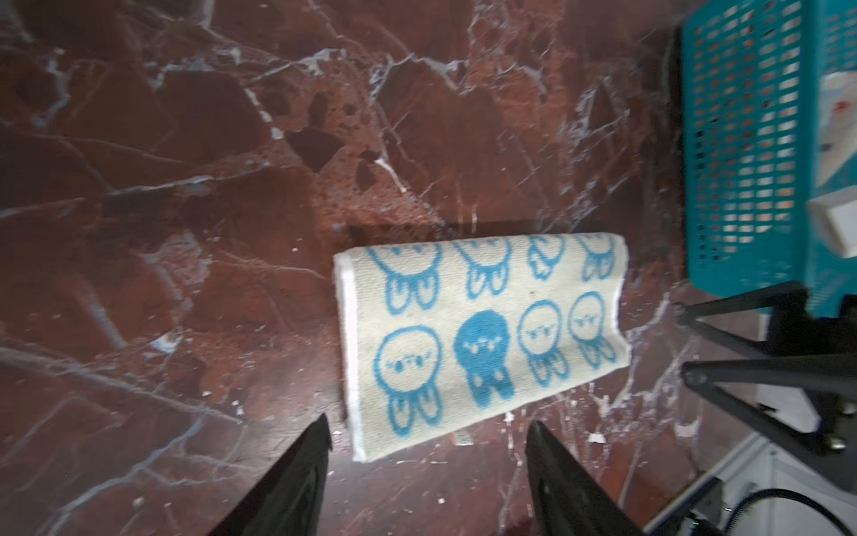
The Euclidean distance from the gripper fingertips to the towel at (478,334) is 14 centimeters.
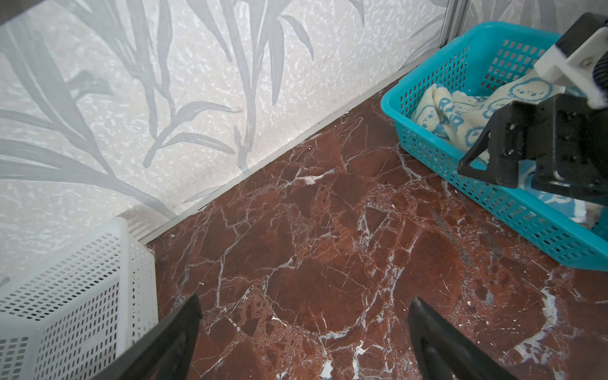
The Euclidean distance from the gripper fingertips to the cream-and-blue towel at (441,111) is 35 centimeters.
